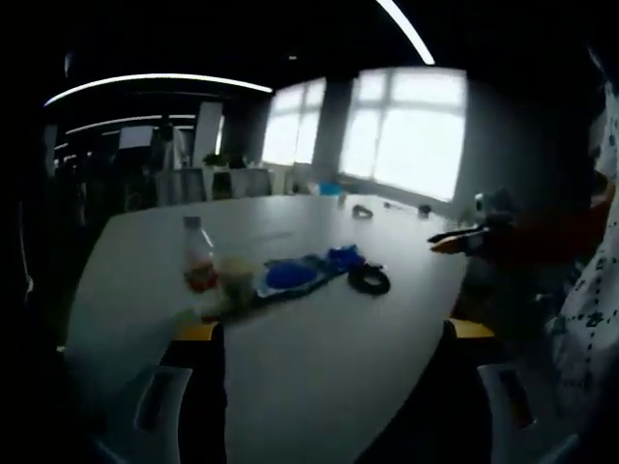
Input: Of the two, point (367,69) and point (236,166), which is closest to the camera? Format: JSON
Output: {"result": "point (367,69)"}
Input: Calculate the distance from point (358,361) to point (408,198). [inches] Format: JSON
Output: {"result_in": 95.1}
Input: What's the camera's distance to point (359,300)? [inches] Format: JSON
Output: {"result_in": 16.7}
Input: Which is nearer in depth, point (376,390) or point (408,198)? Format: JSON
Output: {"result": "point (376,390)"}
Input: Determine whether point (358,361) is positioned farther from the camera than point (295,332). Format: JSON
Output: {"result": false}
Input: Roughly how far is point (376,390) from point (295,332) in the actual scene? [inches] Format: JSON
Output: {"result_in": 6.3}
